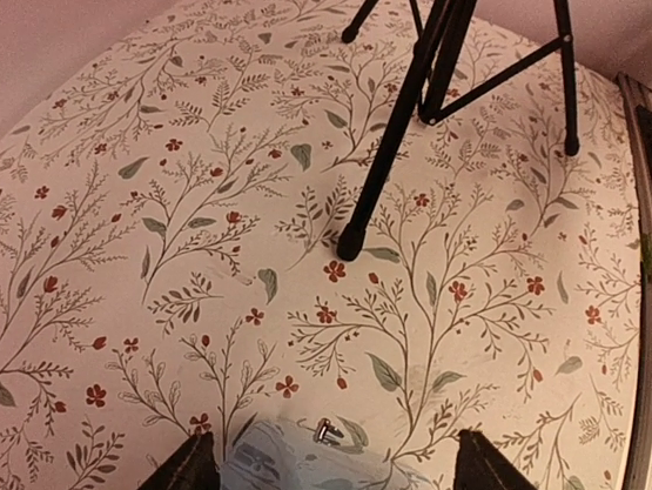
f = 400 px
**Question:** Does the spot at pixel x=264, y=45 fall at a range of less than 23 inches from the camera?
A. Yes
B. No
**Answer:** A.

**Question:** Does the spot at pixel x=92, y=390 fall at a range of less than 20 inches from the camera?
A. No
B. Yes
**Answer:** B.

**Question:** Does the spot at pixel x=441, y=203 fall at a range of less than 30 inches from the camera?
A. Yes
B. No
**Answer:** A.

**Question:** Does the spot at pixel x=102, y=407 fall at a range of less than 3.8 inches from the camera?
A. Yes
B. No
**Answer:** B.

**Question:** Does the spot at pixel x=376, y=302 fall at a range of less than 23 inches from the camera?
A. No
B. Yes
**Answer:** B.

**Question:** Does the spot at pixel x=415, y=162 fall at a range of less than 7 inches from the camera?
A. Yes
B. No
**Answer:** B.

